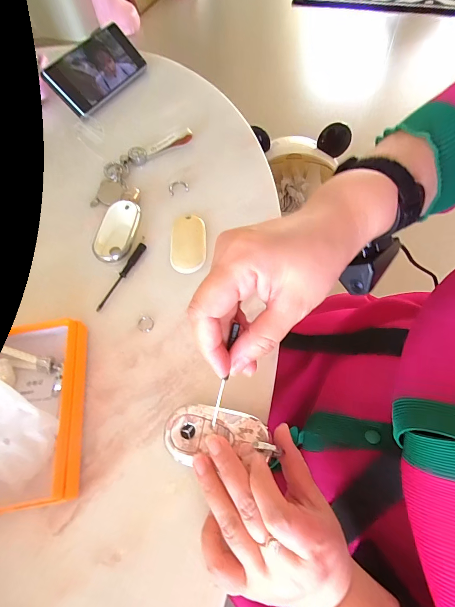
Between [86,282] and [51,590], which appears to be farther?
[86,282]

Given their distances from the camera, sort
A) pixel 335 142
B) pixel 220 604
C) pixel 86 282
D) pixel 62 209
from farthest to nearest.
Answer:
pixel 335 142, pixel 62 209, pixel 86 282, pixel 220 604

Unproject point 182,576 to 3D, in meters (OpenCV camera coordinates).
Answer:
(-0.031, 0.190, 0.211)

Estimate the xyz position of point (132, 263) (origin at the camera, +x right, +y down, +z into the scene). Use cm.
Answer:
(-10.4, -4.4, 33.0)

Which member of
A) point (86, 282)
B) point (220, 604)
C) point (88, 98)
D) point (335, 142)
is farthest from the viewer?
point (335, 142)

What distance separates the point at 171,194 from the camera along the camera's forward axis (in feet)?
1.234

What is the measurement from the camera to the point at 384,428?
0.290m

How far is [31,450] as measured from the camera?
0.762ft

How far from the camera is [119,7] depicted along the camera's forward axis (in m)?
2.030

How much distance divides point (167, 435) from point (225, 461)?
0.166ft

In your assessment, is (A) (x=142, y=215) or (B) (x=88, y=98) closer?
(A) (x=142, y=215)

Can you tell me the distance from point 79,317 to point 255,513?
0.235 meters

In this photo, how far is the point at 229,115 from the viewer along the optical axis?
45.5 centimetres

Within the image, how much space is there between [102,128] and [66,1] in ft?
7.708

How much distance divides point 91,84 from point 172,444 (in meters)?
0.525

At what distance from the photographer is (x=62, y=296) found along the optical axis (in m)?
0.324

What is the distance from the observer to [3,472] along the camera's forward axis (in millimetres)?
227

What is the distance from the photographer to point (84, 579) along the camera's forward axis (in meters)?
0.211

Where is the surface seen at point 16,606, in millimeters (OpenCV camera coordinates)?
(-143, 206, 205)

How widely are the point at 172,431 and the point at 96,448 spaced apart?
71mm

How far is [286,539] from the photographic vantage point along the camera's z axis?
0.180 m

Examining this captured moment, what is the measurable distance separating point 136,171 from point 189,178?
7.4cm

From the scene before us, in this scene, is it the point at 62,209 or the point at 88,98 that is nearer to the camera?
the point at 62,209
